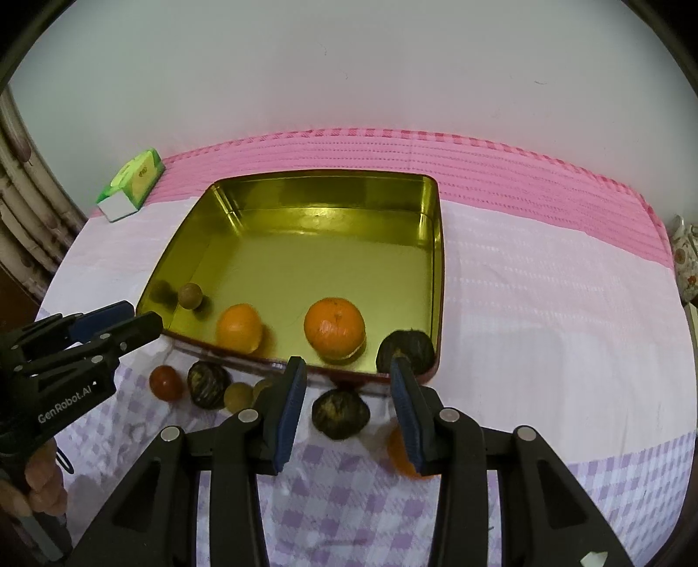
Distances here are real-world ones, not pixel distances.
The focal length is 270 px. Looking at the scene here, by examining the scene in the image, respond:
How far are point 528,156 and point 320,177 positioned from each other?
0.314 m

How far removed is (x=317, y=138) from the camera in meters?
0.360

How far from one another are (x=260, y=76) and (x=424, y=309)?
1.361 ft

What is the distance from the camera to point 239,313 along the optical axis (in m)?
0.187

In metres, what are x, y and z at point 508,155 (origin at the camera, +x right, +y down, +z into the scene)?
(0.230, -0.200, 0.295)

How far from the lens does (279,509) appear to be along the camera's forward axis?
5.47 inches

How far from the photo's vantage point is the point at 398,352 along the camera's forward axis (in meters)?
0.161

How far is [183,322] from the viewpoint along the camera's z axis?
0.228 meters

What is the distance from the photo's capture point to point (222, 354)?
0.167 m

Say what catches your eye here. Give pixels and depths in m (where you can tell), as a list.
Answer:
- gold tin tray [439, 262]: 0.175 m
- dark wrinkled fruit [406, 349]: 0.159 m
- orange [402, 454]
- small brown fruit [191, 295]: 0.218 m

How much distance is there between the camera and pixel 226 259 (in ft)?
0.850

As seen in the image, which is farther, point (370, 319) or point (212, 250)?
point (212, 250)

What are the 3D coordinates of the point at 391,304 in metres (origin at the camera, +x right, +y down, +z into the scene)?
(0.035, 0.007, 0.210)

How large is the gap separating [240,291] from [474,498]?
0.236 meters

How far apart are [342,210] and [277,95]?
10.20 inches

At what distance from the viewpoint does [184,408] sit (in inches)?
7.22

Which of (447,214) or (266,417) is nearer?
(266,417)

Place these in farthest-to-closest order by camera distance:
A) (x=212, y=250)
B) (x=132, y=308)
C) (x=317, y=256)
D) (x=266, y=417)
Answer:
1. (x=212, y=250)
2. (x=317, y=256)
3. (x=132, y=308)
4. (x=266, y=417)
